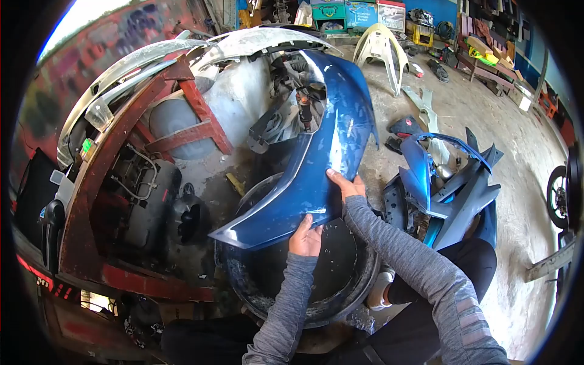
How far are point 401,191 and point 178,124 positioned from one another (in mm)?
1188

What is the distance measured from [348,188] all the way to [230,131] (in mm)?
781

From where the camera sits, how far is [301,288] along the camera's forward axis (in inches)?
13.92

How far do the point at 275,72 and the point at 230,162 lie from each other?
84.4cm

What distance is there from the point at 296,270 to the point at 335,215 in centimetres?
16.3

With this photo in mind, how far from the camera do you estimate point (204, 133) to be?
0.828 metres

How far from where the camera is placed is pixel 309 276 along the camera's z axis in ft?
1.225

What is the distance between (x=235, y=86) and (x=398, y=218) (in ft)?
2.946

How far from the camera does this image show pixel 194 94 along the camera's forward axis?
2.085 feet

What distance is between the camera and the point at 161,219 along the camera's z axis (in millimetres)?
703

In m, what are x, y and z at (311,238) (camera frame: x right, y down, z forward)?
(0.038, 0.117, 0.429)

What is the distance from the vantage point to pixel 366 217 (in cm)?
34.2

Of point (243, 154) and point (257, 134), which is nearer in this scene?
point (257, 134)

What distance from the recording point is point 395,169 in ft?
2.717

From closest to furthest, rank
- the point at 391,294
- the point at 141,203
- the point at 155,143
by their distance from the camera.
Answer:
the point at 391,294
the point at 141,203
the point at 155,143

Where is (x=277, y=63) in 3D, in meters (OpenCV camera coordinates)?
(-0.145, -1.014, 1.271)

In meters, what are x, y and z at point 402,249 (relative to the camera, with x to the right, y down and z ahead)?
(0.189, 0.107, 0.281)

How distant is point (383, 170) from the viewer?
0.836 m

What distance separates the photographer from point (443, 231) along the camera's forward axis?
52.0 centimetres

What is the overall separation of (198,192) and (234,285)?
0.656 m

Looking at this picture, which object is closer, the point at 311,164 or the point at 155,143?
the point at 311,164

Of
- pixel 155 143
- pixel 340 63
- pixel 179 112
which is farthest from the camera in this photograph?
pixel 155 143

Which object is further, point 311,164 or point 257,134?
point 257,134
